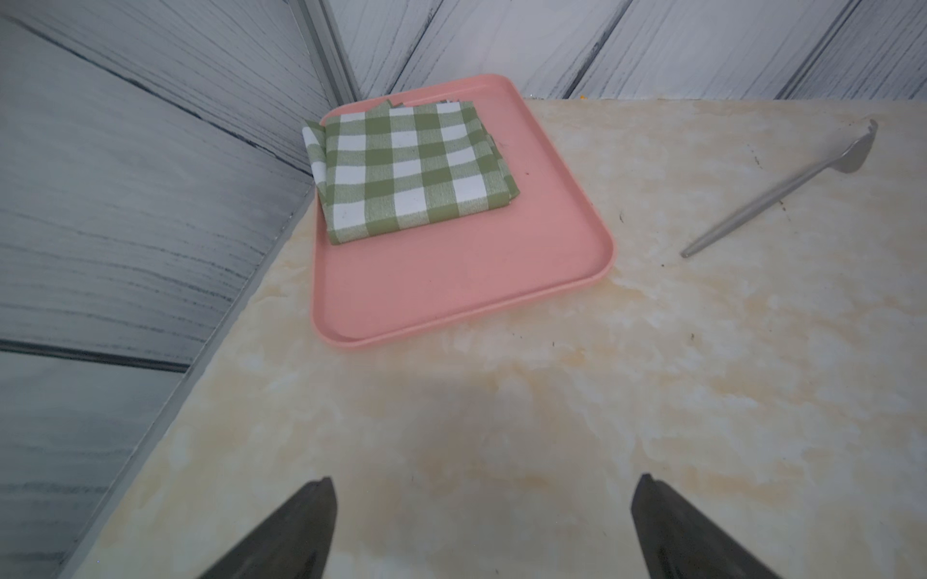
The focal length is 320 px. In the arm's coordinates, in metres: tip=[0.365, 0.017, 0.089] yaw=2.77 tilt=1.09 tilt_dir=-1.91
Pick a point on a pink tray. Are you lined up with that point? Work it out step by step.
Pink tray: pixel (397, 284)
Spot straight below the gripper: (481, 512)
Error right in the image ≈ -0.059 m
Error up in the image ≈ 0.134 m
Image right, in the arm's axes = (cos(yaw), sin(yaw)) = (cos(2.77), sin(2.77)) = (-0.932, 0.363)
Image up, in the arm's axes = (-sin(yaw), cos(yaw)) = (-0.363, -0.932)
Move = error right × image right + error up × image up = -0.059 × (-0.932, 0.363) + 0.134 × (-0.363, -0.932) = (0.006, -0.146) m
Goal = tip + move = (0.365, 0.017) + (0.006, -0.146) = (0.371, -0.129) m
Distance to move = √(0.006² + (-0.146)²) = 0.146 m
Lined up (within 0.02 m)? 0.146 ≥ 0.02, so no
